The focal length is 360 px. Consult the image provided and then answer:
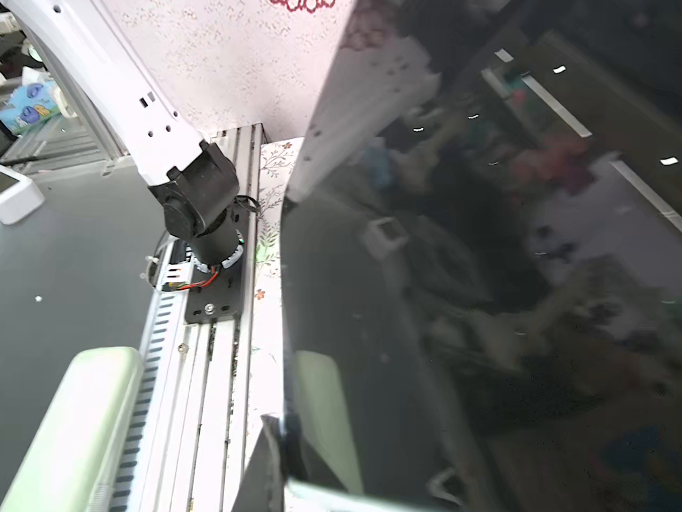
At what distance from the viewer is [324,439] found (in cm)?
33.0

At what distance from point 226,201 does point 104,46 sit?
17.2cm

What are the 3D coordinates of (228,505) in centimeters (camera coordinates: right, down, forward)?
(-9.8, 19.9, 30.9)

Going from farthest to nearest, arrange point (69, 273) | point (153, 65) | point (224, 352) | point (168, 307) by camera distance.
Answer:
1. point (153, 65)
2. point (69, 273)
3. point (168, 307)
4. point (224, 352)

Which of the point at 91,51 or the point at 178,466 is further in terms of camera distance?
the point at 178,466

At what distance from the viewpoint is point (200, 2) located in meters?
0.527

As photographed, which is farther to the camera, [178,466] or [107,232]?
[107,232]

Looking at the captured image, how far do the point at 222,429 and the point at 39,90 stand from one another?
90.3 centimetres

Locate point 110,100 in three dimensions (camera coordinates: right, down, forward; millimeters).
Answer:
(-208, -132, 302)

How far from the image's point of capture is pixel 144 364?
1.283 ft

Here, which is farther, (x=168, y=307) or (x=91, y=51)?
(x=168, y=307)

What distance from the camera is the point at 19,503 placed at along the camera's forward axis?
28.0cm

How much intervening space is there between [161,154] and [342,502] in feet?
1.138

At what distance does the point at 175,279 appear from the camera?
1.502ft

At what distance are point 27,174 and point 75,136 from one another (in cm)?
12.6

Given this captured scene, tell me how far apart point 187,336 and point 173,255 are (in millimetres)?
131

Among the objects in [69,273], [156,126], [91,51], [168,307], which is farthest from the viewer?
[69,273]

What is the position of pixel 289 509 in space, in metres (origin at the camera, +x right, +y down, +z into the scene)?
(-0.044, 0.196, 0.305)

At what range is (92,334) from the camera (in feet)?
1.388

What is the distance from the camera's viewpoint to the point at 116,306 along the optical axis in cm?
44.5

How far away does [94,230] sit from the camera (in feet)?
1.766

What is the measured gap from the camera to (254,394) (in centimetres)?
36.5

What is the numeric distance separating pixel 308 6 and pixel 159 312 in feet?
1.600
